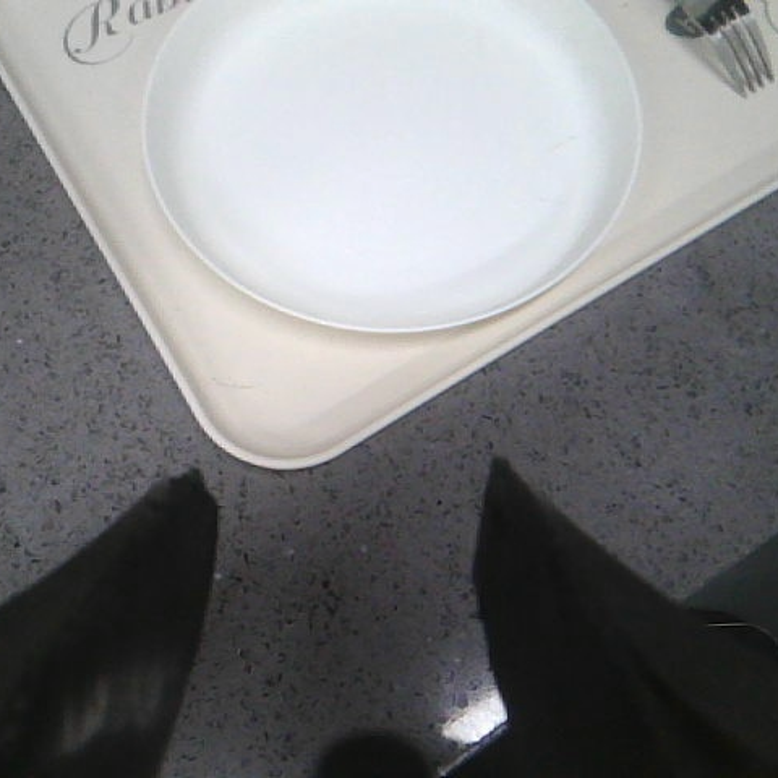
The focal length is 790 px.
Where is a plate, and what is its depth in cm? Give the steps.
Position in the image: (401, 166)
Edge pixels: (148, 166), (636, 166)
Size in pixels = 636 - 148 = 488 px
Physical size ≈ 17.9 cm
Distance = focal length × physical size / size in pixels = 790 × 17.9 / 488 = 29.0 cm
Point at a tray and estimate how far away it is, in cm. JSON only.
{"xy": [286, 389], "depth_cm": 27.6}
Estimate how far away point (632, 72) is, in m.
0.326
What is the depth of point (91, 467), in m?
0.268
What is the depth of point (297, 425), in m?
0.271
